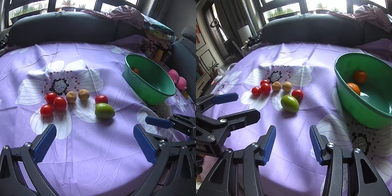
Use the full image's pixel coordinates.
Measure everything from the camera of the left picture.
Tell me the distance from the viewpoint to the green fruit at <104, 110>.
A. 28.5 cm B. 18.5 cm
B.
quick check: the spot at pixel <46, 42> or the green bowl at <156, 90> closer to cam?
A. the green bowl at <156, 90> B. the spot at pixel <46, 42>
A.
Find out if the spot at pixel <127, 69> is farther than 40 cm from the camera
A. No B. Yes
A.
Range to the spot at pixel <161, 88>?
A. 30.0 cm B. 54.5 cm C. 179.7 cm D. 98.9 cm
A.
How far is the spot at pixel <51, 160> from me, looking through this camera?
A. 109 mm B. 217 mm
A.
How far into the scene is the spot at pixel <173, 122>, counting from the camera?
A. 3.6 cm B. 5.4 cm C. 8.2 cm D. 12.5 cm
D.
